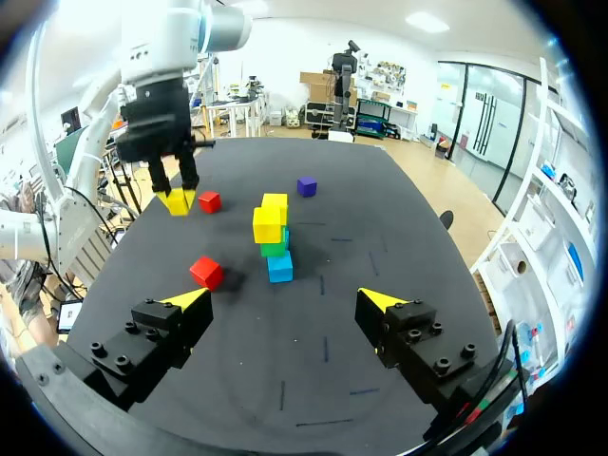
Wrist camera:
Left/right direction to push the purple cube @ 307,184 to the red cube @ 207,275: left.
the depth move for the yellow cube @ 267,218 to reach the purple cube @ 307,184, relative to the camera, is farther
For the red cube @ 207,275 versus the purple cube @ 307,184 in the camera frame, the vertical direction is down.
